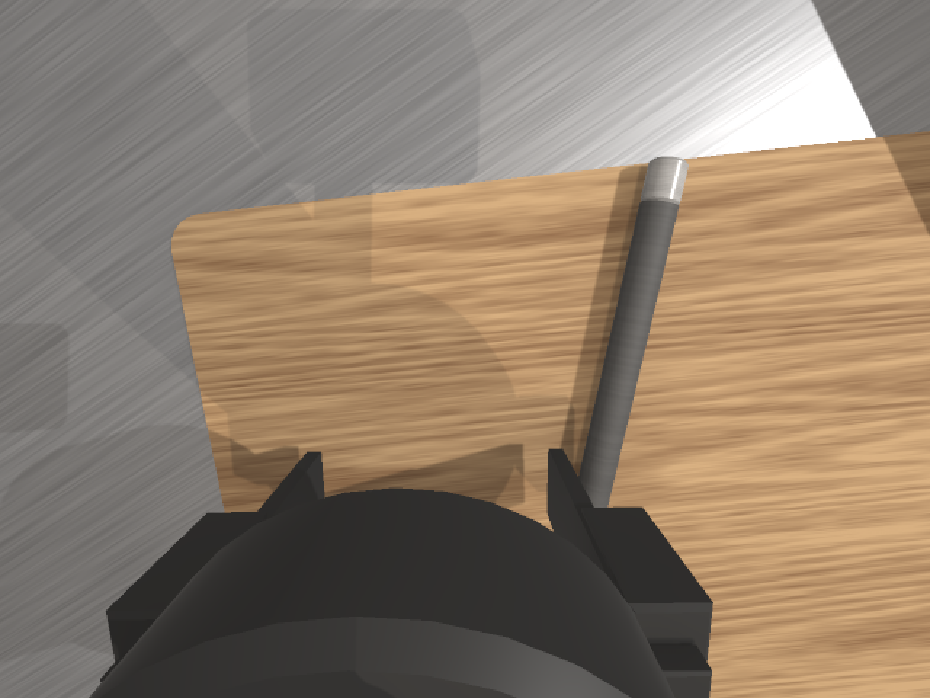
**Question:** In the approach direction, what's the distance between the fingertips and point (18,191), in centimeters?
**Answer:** About 1.6 cm along the axis.

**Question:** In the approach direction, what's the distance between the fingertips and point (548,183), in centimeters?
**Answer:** About 1.5 cm along the axis.

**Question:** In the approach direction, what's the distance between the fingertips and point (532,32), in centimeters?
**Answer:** About 1.8 cm along the axis.

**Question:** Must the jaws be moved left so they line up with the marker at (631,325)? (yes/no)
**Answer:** no

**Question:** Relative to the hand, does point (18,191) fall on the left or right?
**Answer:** Hmm, left.

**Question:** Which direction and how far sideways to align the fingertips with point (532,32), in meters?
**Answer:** Looks like 0.030 m right.

